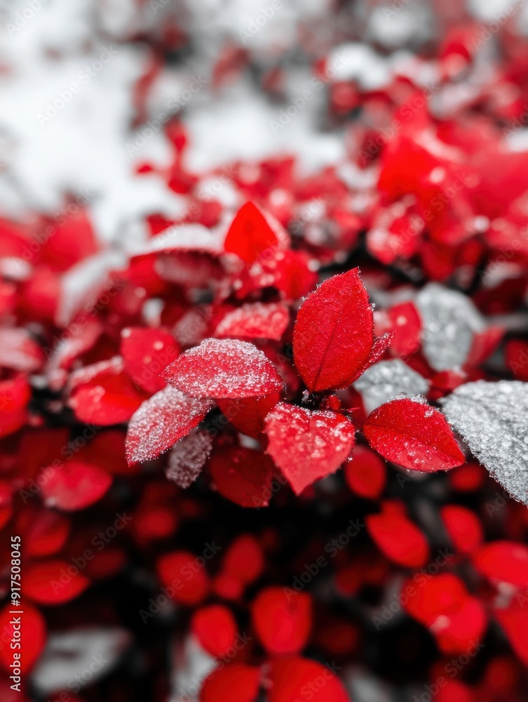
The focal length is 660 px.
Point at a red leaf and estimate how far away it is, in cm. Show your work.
Pixel: (334, 333)
Edges: (321, 389), (349, 271)
Size in the image = √((349 - 321)² + (389 - 271)²) = 121 px
Physical size ≈ 3.0 cm
Depth = focal length · physical size / size in the image = 660 · 3.0 / 121 = 16.4 cm
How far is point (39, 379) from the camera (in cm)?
23.1
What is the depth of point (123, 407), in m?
0.194
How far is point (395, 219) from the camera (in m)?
0.240
